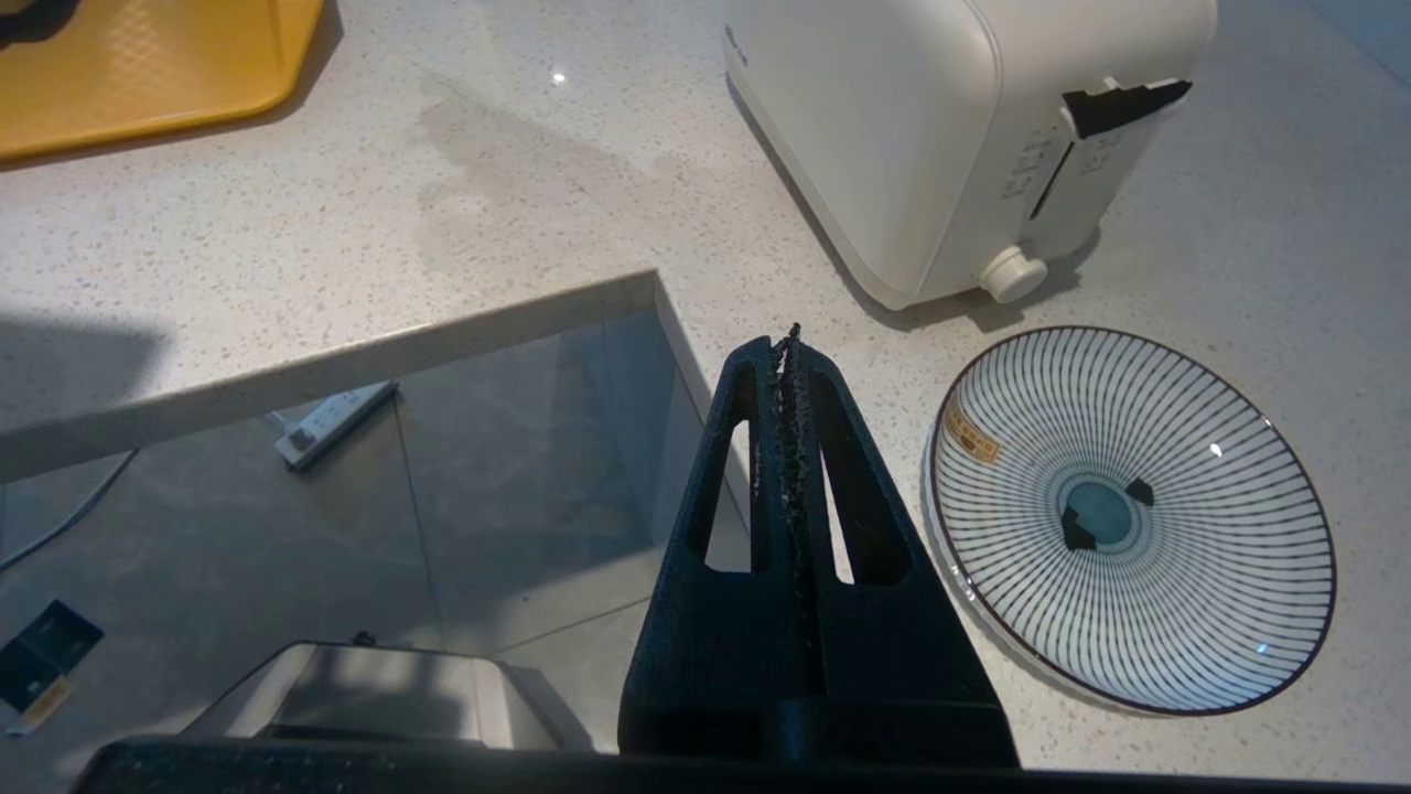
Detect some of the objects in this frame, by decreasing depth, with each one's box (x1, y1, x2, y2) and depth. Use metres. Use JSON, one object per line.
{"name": "white power strip", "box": [274, 380, 397, 471], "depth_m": 1.164}
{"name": "yellow tray", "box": [0, 0, 323, 161], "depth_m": 0.439}
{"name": "striped round plate", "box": [926, 328, 1335, 713], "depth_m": 0.367}
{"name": "black plastic piece", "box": [1060, 507, 1097, 551], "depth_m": 0.358}
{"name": "white toaster", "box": [724, 0, 1217, 309], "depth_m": 0.289}
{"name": "black plastic piece", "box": [1063, 81, 1192, 139], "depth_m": 0.270}

